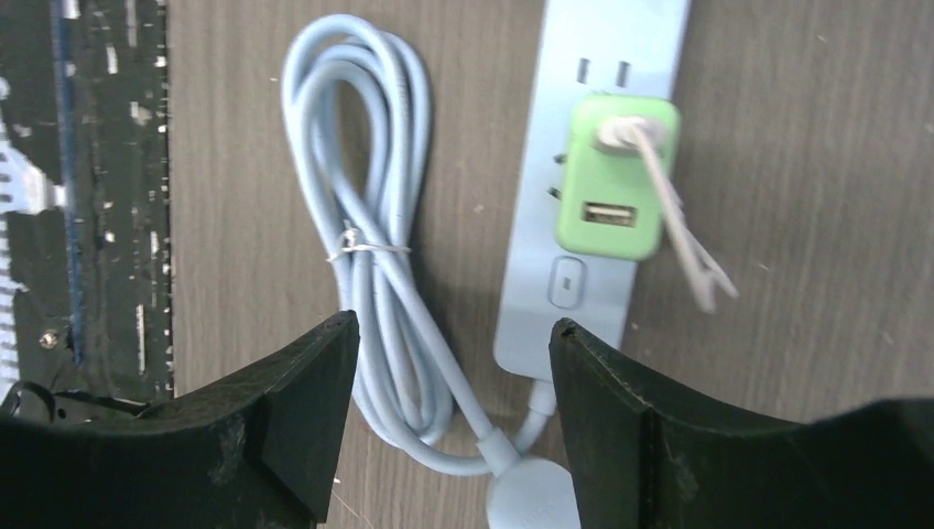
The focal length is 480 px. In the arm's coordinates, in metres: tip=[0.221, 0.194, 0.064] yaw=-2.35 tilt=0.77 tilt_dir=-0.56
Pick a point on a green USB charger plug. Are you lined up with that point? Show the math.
Green USB charger plug: pixel (611, 220)
Going straight down, the gripper lands at: (481, 295)
Offset right in the image ≈ 0.045 m
Offset up in the image ≈ 0.034 m
Image right, in the arm's axes = (cos(yaw), sin(yaw)) = (cos(-2.35), sin(-2.35)) = (-0.703, -0.711)
Image up, in the arm's axes = (-sin(yaw), cos(yaw)) = (0.711, -0.703)
Move = offset right * image right + offset up * image up = 0.045 * (-0.703, -0.711) + 0.034 * (0.711, -0.703) = (-0.007, -0.056) m
Target = tip + move = (0.221, 0.194) + (-0.007, -0.056) = (0.214, 0.138) m
Length of the move = sqrt((-0.007)^2 + (-0.056)^2) = 0.056 m
Lined up (within 0.02 m)? 0.056 >= 0.02, so no
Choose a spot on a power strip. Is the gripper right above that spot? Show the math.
Power strip: pixel (611, 41)
Going straight down, the gripper lands at: (481, 295)
Offset right in the image ≈ 0.048 m
Offset up in the image ≈ 0.091 m
Image right, in the arm's axes = (cos(yaw), sin(yaw)) = (cos(-2.35), sin(-2.35)) = (-0.703, -0.711)
Image up, in the arm's axes = (-sin(yaw), cos(yaw)) = (0.711, -0.703)
Move = offset right * image right + offset up * image up = 0.048 * (-0.703, -0.711) + 0.091 * (0.711, -0.703) = (0.031, -0.098) m
Target = tip + move = (0.221, 0.194) + (0.031, -0.098) = (0.252, 0.096) m
Length of the move = sqrt(0.031^2 + (-0.098)^2) = 0.103 m
Lined up (within 0.02 m)? 0.103 >= 0.02, so no
